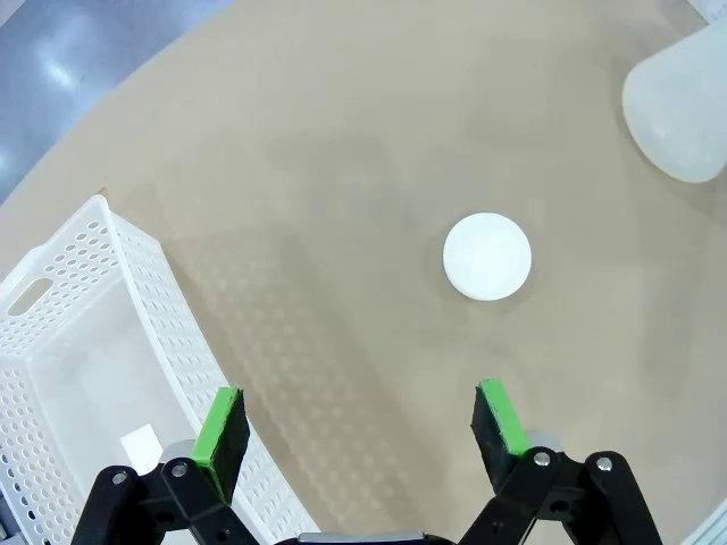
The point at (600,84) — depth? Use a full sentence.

The point at (600,84) appears at a camera distance of 25.4 centimeters.

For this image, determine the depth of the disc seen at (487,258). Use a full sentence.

The picture puts the disc seen at (487,258) at a depth of 24.0 centimeters.

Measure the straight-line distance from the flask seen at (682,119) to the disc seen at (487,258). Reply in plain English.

Straight-line distance, the flask seen at (682,119) to the disc seen at (487,258): 17.9 centimeters.

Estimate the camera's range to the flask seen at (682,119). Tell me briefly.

The depth at the flask seen at (682,119) is 20.6 centimeters.

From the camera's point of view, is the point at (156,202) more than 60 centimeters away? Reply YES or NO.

NO.

